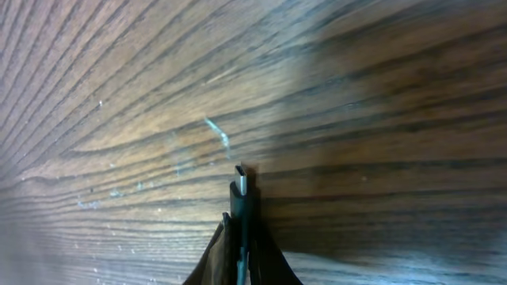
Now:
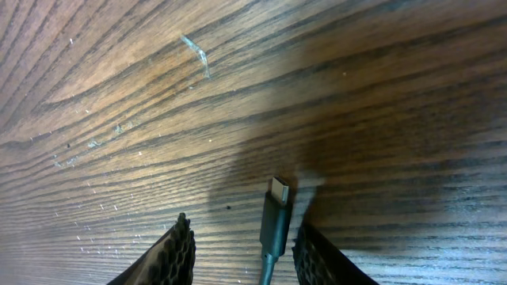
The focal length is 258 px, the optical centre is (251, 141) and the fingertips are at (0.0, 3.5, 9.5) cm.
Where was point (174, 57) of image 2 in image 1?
[197, 134]
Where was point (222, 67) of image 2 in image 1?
[242, 151]
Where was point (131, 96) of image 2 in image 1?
[153, 159]
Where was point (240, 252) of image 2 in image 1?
out of view
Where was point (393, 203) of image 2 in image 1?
out of view
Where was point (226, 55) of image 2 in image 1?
[248, 141]
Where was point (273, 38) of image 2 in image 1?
[294, 135]
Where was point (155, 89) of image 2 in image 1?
[177, 159]
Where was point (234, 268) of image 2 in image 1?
out of view
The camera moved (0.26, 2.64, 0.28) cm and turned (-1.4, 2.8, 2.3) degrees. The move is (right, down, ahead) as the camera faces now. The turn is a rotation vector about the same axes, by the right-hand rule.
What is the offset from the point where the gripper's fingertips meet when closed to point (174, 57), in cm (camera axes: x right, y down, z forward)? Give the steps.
In image 1: (197, 134)
Lens distortion: small
With the camera's turn undone = (197, 134) rotated by (1.4, -2.8, -2.3) degrees = (183, 130)
Parallax in y = 130 - 57 = 73 px
Pixels from centre = 130 - 141 = -11 px
Depth = (focal length * move down - pixels from centre * move ahead) / parallax = (258 * 2.64 - (-11) * 0.28) / 73 = (681.12 - (-3.08)) / 73 = 684.2 / 73 = 9.4 cm
Right of the camera = (x - centre x) * depth / focal length = (174 - 251) * 9.4 / 258 = -2.8 cm
Down from the camera = (y - centre y) * depth / focal length = (57 - 141) * 9.4 / 258 = -3.1 cm
From the fingertips = (right, down, depth) - fingertips = (-2.8, -3.1, 9.4) - (0.0, 3.5, 9.5) = (-2.8, -6.6, -0.1) cm
Would closing now pinch that exact spot? no
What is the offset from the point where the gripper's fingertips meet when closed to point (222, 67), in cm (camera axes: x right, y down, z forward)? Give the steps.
In image 1: (242, 151)
Lens distortion: small
With the camera's turn undone = (242, 151) rotated by (1.4, -2.8, -2.3) degrees = (230, 145)
Parallax in y = 145 - 67 = 78 px
Pixels from centre = 145 - 141 = 4 px
Depth = (focal length * move down - pixels from centre * move ahead) / parallax = (258 * 2.64 - 4 * 0.28) / 78 = (681.12 - 1.12) / 78 = 680 / 78 = 8.7 cm
Right of the camera = (x - centre x) * depth / focal length = (222 - 251) * 8.7 / 258 = -1.0 cm
Down from the camera = (y - centre y) * depth / focal length = (67 - 141) * 8.7 / 258 = -2.5 cm
From the fingertips = (right, down, depth) - fingertips = (-1.0, -2.5, 8.7) - (0.0, 3.5, 9.5) = (-1.0, -6.0, -0.8) cm
Would closing now pinch that exact spot? no
